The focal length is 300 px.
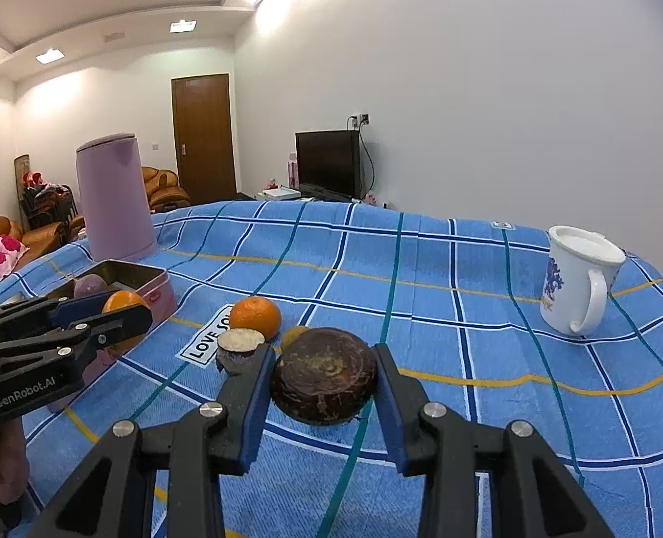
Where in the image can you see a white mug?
(579,278)

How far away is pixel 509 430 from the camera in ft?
0.211

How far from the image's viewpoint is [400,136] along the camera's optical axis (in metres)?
1.594

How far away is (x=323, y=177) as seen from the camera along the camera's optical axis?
7.042 ft

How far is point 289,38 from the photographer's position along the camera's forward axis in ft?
7.398

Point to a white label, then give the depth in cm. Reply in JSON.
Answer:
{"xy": [209, 342], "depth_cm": 25.9}

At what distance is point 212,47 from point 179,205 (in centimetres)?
265.1

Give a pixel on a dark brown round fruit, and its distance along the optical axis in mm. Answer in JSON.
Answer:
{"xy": [324, 381], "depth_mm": 97}

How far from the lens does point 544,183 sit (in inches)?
38.35

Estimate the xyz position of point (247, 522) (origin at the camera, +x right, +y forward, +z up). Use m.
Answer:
(-0.043, 0.113, -0.135)

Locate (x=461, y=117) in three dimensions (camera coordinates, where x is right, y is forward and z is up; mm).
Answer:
(633, 1219, 731)

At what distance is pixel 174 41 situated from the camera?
3064mm

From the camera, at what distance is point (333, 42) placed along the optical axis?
1792mm

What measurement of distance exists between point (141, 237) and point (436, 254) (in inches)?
19.18

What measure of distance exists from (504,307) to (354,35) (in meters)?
2.097

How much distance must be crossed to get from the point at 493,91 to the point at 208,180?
163.59 inches

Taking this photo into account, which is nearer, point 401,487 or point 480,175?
point 401,487

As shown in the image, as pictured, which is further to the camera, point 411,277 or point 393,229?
point 393,229

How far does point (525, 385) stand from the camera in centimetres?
18.8

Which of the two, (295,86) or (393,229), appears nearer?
(393,229)
